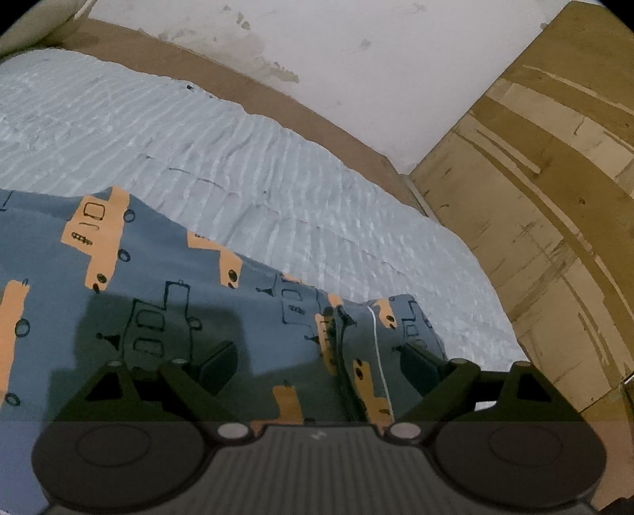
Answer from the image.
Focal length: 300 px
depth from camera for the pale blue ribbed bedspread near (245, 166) I'd estimate 0.34 m.
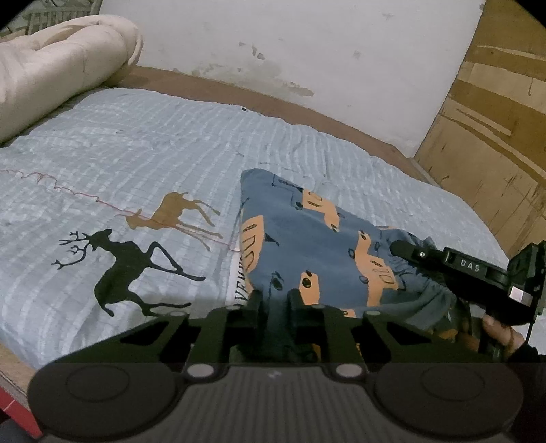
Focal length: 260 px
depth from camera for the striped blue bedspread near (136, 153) I'd estimate 0.28 m.
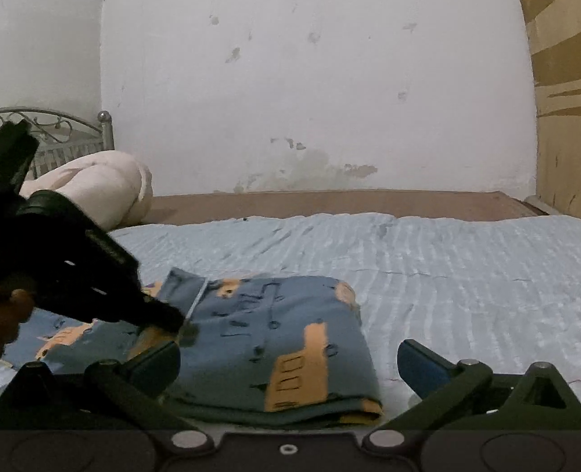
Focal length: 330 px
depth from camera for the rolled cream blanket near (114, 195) I'd estimate 0.90 m.
